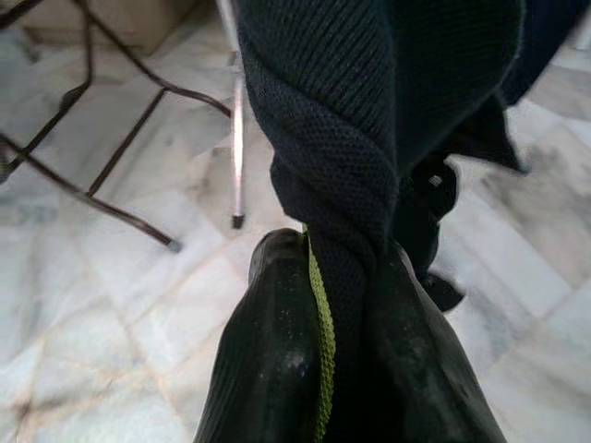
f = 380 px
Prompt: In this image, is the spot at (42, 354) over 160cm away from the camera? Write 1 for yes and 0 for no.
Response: 0

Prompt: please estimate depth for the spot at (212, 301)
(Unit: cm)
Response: 80.9cm

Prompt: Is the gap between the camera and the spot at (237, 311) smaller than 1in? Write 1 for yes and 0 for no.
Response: 0

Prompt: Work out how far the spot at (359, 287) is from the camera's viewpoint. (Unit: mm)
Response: 63mm

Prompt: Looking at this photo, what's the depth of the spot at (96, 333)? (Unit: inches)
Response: 31.1in

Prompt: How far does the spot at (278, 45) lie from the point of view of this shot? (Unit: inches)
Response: 2.5in

